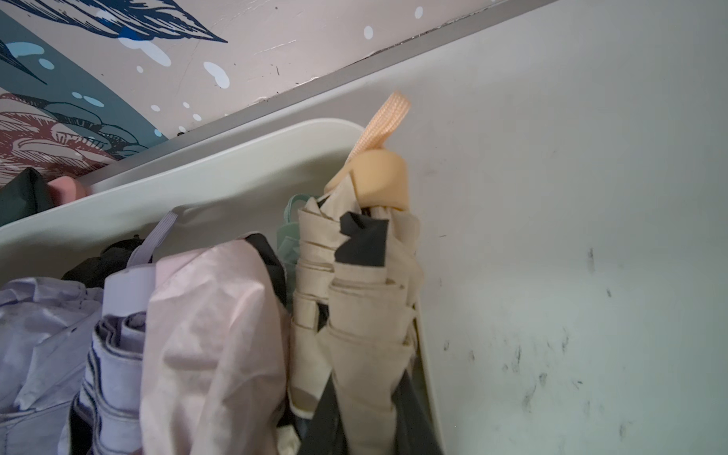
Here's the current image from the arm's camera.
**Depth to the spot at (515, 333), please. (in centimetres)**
Approx. 16.6 cm.

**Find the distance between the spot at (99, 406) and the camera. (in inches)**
Approx. 4.5 in.

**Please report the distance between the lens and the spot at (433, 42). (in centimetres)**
Approx. 26.0 cm.

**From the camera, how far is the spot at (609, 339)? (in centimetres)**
Approx. 15.2 cm.

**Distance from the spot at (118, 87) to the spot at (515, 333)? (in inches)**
Approx. 16.8 in.

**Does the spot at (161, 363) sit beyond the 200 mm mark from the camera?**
No.

